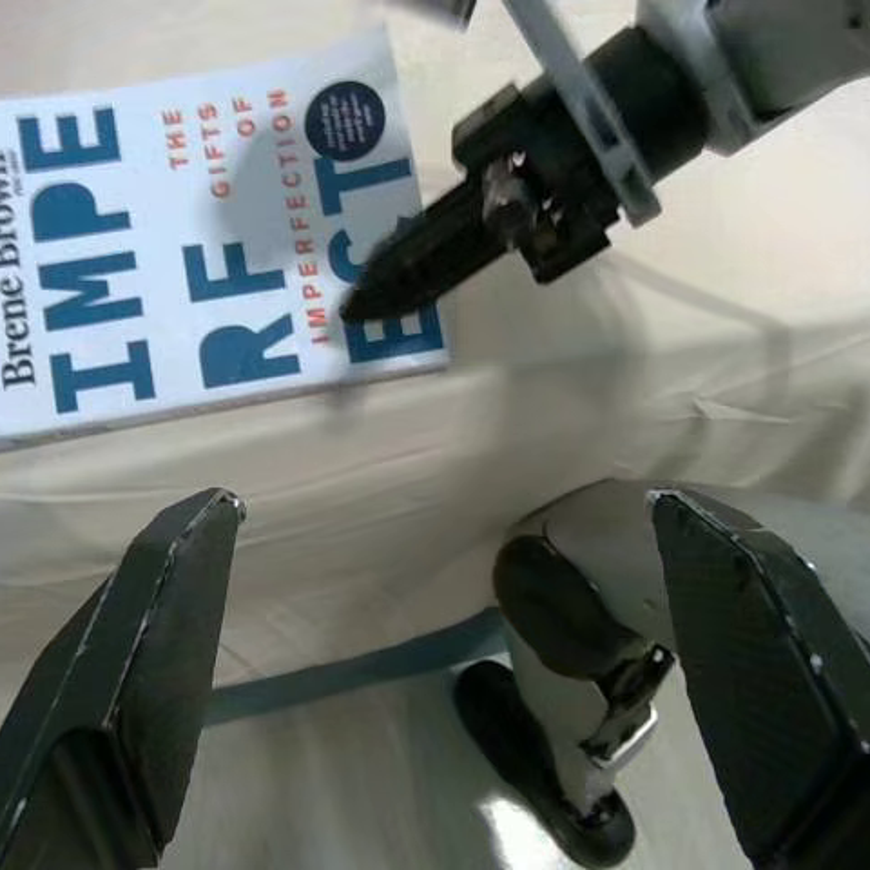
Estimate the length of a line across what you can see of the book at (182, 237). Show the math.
Actual size ≈ 15.1 cm
Endpoints: (158, 82), (210, 406)
Size in pixels = √((210 - 158)² + (406 - 82)²) = 328 px
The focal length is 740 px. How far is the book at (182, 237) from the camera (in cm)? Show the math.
Depth = focal length · actual size / size in pixels = 740 · 15.1 / 328 = 34.1 cm
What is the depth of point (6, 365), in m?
0.31
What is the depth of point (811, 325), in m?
0.36
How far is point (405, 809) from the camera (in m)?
0.63
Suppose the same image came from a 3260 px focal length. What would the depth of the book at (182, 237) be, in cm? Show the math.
Depth = focal length · actual size / size in pixels = 3260 · 15.1 / 328 = 150.1 cm
